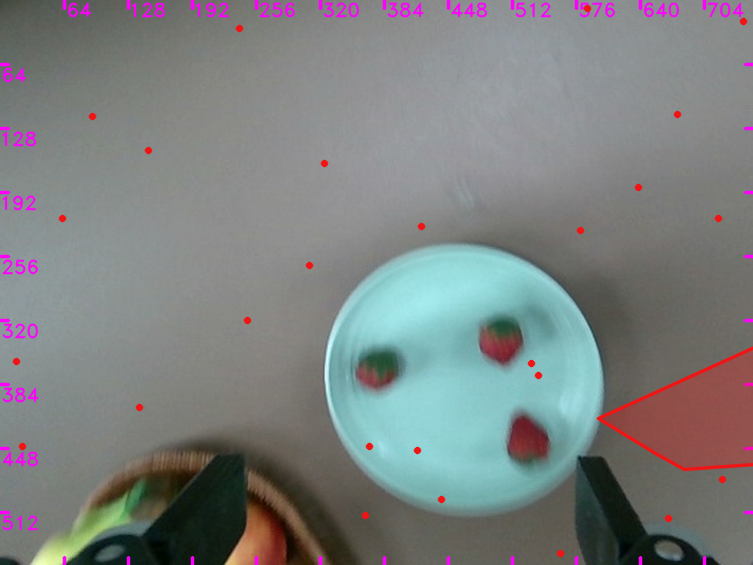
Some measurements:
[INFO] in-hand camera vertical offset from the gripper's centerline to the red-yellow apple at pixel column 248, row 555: Down by 16.8 cm
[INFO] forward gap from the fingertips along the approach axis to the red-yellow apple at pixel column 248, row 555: 21.3 cm
